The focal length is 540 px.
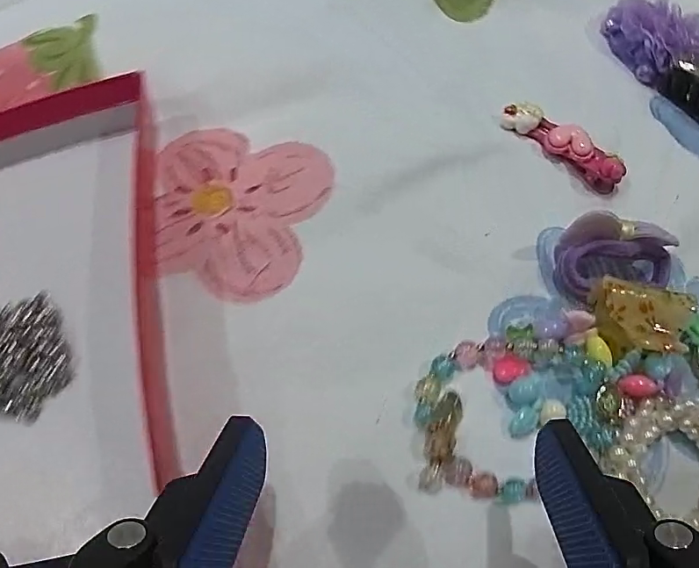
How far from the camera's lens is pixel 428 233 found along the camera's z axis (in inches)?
7.76

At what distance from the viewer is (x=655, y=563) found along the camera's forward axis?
0.07 m

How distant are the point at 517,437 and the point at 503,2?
9.48 inches

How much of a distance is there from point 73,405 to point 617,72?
12.11 inches

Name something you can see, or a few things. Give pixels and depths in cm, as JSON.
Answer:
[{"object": "red tray", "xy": [145, 275], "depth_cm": 16.3}]

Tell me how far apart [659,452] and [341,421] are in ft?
0.37

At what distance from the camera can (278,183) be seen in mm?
204

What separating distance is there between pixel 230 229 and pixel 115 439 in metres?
0.08

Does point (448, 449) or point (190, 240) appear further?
point (190, 240)

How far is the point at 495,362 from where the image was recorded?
174mm

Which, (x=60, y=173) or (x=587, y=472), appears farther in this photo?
(x=60, y=173)

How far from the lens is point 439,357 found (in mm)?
175

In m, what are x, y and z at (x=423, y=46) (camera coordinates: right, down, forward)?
(0.034, -0.116, 0.245)

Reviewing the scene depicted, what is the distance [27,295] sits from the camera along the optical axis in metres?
0.18

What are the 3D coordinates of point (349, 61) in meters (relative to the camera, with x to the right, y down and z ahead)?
(-0.002, -0.102, 0.236)

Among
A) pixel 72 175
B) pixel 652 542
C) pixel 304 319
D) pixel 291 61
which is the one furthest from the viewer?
pixel 291 61

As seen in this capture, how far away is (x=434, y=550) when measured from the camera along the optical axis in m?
0.14

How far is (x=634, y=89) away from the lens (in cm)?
25.7
